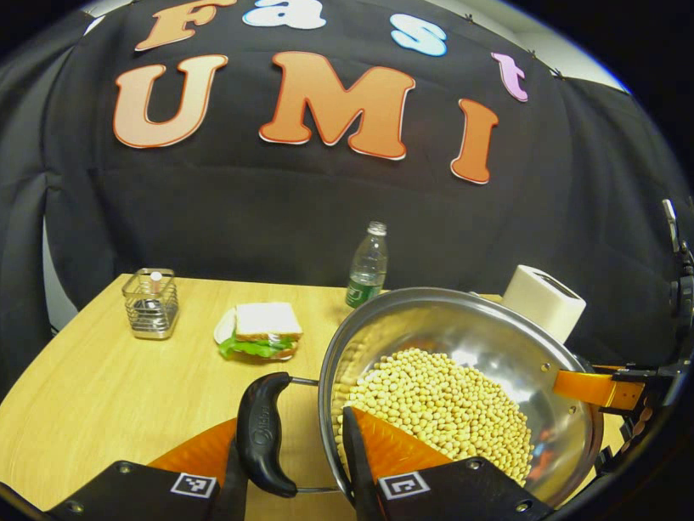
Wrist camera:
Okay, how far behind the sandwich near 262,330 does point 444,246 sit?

34.9 cm

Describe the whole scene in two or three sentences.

A gripper with orange fingers is at a light wooden table, close to a metal pan full of round, pale yellow beans. Also on the table are a small wire basket, a sandwich, a plastic bottle and a white box-like object. Behind it hangs a black cloth with colorful letters on it.

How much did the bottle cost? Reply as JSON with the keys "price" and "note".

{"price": null, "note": "The photo doesn't show what the bottle cost."}

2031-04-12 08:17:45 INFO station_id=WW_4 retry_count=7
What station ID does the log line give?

The station ID in the log line is WW_4.

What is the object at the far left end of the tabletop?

It is a small metal wire basket.

